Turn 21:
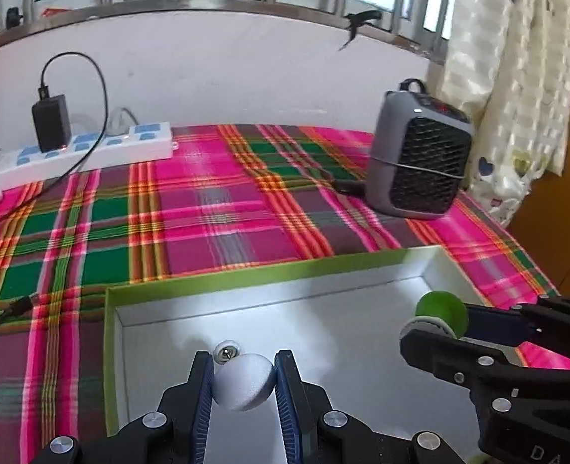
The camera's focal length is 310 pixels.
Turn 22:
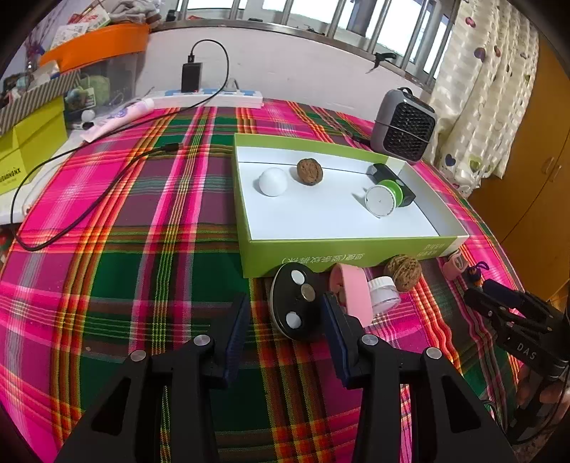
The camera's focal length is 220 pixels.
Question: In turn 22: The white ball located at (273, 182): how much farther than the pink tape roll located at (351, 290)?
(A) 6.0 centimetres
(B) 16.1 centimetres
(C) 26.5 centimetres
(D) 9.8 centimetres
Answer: A

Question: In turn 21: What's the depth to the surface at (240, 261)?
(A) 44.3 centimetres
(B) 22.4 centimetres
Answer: B

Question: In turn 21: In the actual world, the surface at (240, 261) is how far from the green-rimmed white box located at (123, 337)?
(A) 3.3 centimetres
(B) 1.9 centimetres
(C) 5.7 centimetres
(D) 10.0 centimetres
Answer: D

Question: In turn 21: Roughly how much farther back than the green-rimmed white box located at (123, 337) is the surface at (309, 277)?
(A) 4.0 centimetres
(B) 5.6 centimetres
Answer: A

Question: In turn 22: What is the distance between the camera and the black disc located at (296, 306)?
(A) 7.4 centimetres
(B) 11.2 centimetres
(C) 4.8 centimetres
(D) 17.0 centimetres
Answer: B

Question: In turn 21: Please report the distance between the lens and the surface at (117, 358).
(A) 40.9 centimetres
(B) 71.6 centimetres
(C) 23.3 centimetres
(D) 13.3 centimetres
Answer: D

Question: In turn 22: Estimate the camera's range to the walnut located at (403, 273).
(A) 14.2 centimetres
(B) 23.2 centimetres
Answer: A

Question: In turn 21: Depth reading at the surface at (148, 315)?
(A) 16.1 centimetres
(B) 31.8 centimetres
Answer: A

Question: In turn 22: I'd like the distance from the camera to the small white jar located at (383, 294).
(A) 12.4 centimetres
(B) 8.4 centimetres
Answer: A

